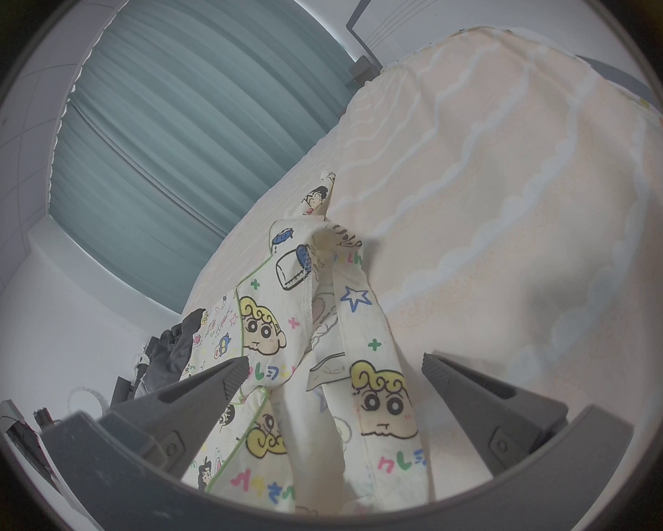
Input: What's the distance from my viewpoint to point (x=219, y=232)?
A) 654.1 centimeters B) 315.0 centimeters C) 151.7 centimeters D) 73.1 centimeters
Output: C) 151.7 centimeters
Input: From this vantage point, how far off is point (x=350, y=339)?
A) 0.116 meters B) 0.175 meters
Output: A) 0.116 meters
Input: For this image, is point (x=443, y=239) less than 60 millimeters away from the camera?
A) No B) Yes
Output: A) No
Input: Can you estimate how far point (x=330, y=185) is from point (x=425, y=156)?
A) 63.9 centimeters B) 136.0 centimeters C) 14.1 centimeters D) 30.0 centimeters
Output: C) 14.1 centimeters
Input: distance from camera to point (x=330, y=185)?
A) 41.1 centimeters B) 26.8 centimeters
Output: B) 26.8 centimeters
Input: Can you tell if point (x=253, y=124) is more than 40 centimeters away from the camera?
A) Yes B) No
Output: A) Yes
